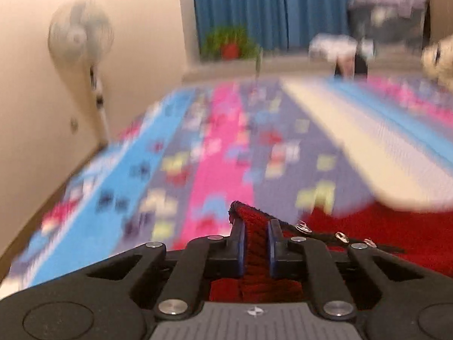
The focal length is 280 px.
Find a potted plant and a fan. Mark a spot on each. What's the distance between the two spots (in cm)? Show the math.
Potted plant: at (226, 43), depth ~ 189.8 cm
Fan: at (81, 36), depth ~ 127.7 cm
Difference in the image plane ~ 80.0 cm
Depth difference = 189.8 - 127.7 = 62.1 cm
Distance = sqrt(difference in the image plane**2 + depth difference**2) = sqrt(80.0**2 + 62.1**2) = 101.3 cm
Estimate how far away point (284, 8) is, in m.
2.180
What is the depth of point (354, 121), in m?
0.756
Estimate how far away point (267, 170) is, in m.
0.536
